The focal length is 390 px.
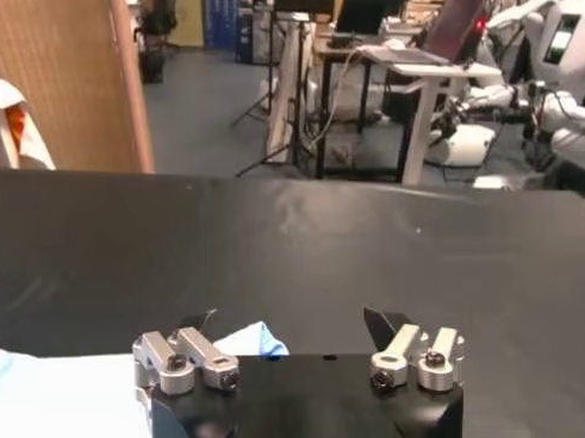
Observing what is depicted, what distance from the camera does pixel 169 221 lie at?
0.425 meters

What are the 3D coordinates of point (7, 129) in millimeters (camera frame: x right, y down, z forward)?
(-809, -255, 1063)

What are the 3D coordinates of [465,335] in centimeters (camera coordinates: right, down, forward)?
(12.9, 8.7, 29.7)

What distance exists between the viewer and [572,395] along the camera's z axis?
0.255 meters

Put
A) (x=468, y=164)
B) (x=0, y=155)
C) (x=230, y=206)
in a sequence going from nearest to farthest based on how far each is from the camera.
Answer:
(x=230, y=206) < (x=0, y=155) < (x=468, y=164)

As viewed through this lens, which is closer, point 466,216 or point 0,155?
point 466,216

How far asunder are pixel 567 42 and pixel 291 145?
55.37 inches

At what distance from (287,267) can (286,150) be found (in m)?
2.317

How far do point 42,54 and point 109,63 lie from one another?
0.832 ft

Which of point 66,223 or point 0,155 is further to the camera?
point 0,155

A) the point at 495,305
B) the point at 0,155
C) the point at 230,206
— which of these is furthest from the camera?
the point at 0,155

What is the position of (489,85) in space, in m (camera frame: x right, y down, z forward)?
(0.904, -0.618, 1.829)

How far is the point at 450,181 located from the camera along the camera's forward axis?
8.325 feet

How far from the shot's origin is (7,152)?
1074mm

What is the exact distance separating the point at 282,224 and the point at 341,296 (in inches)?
5.11

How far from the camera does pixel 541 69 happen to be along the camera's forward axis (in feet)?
5.221

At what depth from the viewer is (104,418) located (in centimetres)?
22.2

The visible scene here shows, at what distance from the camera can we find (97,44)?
5.266ft

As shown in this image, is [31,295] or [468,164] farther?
[468,164]

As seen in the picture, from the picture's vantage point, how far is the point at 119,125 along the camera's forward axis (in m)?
1.770

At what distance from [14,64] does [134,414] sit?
182.7cm

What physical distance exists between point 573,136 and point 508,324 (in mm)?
1567

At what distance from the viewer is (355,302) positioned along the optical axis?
1.060 ft
